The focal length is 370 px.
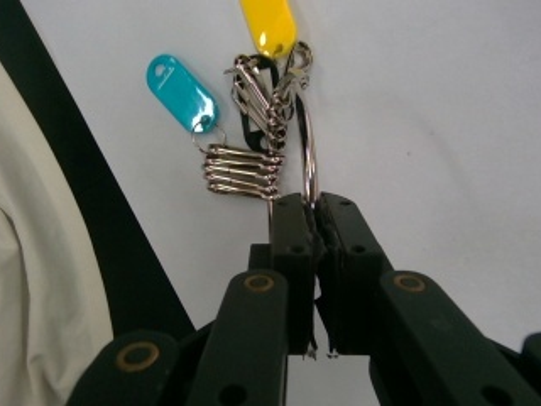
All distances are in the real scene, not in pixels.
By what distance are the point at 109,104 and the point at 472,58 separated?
18.5cm

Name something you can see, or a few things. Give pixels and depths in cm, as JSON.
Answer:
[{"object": "yellow tag", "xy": [266, 26], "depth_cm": 17.1}]

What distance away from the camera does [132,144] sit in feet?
0.67

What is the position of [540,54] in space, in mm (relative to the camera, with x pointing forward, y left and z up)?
(154, -116, 64)

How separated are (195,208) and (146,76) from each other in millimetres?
74

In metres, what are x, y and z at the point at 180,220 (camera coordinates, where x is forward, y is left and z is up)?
(0.201, 0.049, -0.010)

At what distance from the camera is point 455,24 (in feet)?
0.53

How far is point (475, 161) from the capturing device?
164 millimetres

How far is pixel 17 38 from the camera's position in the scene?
0.27 m

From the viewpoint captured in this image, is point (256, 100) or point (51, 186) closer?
point (256, 100)

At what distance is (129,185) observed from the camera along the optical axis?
0.679 feet

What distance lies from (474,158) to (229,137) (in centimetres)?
11.7

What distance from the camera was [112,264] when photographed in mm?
297

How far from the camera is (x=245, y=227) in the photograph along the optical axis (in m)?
0.19

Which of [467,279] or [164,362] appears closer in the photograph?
[164,362]

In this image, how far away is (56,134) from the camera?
0.953 ft

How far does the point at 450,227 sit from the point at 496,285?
0.03 metres

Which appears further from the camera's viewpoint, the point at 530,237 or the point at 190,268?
the point at 190,268
